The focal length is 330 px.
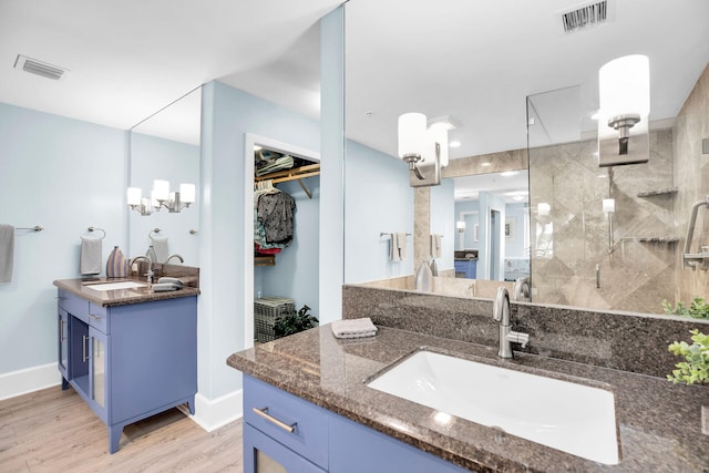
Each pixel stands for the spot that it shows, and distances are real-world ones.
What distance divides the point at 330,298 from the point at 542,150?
41.6 inches

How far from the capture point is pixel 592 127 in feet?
3.03

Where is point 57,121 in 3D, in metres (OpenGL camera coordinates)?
(-2.58, 1.00, -2.86)

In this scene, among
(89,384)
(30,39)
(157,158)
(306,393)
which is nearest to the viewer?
(306,393)

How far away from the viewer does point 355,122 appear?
1.51 m

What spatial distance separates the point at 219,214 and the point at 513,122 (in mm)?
1929

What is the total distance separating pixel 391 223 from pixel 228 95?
5.49 ft

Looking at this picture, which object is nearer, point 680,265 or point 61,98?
point 680,265

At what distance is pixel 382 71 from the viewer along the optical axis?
142cm

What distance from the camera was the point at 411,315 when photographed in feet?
4.18

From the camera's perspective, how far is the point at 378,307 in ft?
4.53

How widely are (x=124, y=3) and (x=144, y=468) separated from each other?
2.38 meters

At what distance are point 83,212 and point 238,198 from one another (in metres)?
1.70

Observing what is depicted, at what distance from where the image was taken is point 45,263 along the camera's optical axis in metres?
2.83

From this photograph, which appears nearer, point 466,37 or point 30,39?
point 466,37

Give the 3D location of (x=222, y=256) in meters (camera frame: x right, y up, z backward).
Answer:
(-0.94, -0.14, -2.34)

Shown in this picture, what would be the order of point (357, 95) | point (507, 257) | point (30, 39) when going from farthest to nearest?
1. point (30, 39)
2. point (357, 95)
3. point (507, 257)

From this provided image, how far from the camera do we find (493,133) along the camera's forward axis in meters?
1.13

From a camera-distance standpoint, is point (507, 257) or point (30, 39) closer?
point (507, 257)

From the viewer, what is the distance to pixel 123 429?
2217 millimetres

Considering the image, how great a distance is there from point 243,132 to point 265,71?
0.50 metres

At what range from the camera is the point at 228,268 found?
7.80ft

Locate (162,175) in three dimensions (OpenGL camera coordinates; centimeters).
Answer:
(-166, 53, -285)
